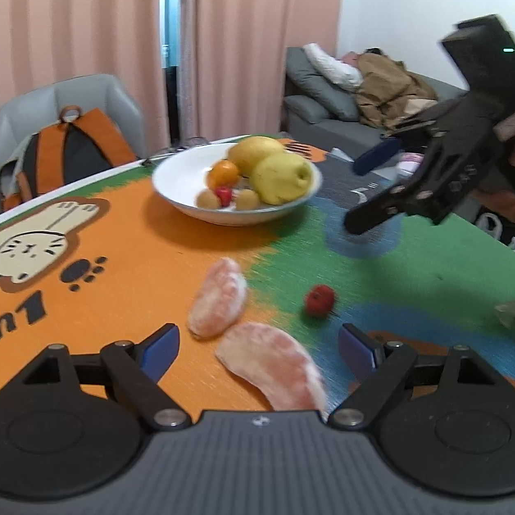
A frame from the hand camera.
I'm trying to figure out which is smaller in real life, the small red fruit near x=321, y=299 or the peeled pomelo segment near x=259, y=353. Which is it? Answer in JSON.
=> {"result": "small red fruit"}
Which way does the white plate near x=180, y=175 have to go in the picture to reach the peeled pomelo segment near x=259, y=353? Up or down? Answer in JSON.
=> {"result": "down"}
If the robot picked up the white plate near x=180, y=175, would it need to carry it left or right to reach the peeled pomelo segment near x=259, y=353? Answer in JSON.
=> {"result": "right"}
If the robot picked up the white plate near x=180, y=175 and carried it to the peeled pomelo segment near x=259, y=353, would that object end up farther from the camera or closer to it than where it started? Answer in JSON.
=> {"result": "closer"}
The white plate near x=180, y=175 is the destination. Which way should the small red fruit near x=321, y=299 be pushed: left or right? Answer in JSON.
=> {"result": "left"}
Relative to the white plate near x=180, y=175, is the small red fruit near x=321, y=299 farther from or closer to the camera? Answer in JSON.
=> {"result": "closer"}
If someone slid the small red fruit near x=321, y=299 over to the white plate near x=180, y=175, would it travel up or down in the frame? Answer in JSON.
=> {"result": "up"}
